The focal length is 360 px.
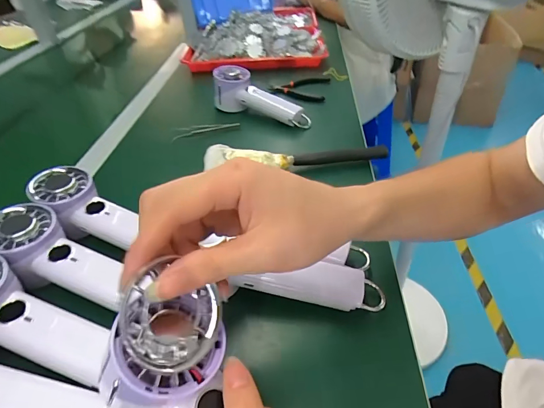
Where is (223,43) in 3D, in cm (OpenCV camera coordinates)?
(-10.9, -36.4, 81.7)

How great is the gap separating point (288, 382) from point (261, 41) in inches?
27.98

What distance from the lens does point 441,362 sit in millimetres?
1011

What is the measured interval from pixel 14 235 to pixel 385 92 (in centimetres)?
139.7

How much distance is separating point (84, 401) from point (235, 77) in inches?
20.24

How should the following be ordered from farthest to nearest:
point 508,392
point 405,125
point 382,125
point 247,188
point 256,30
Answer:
point 405,125
point 382,125
point 256,30
point 508,392
point 247,188

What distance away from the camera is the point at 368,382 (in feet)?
1.333

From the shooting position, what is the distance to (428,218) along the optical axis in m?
0.302

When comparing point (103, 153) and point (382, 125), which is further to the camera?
point (382, 125)

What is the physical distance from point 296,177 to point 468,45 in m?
0.509

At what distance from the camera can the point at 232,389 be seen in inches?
7.83

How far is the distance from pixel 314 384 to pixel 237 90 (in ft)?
1.537

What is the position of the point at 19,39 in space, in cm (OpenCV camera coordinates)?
(-73.7, -48.3, 106.5)

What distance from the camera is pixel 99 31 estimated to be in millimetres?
2060

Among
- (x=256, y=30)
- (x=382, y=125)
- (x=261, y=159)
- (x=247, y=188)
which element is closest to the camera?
(x=247, y=188)

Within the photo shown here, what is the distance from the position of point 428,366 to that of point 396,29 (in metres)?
0.885

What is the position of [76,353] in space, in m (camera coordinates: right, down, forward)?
(-0.152, 0.116, 0.283)

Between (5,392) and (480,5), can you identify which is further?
(480,5)

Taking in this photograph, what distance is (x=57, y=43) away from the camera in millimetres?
1075

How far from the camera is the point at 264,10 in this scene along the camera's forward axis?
85.4 centimetres

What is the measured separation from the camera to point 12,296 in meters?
0.305

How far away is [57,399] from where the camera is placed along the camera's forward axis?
0.838 feet

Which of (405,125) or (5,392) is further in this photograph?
(405,125)
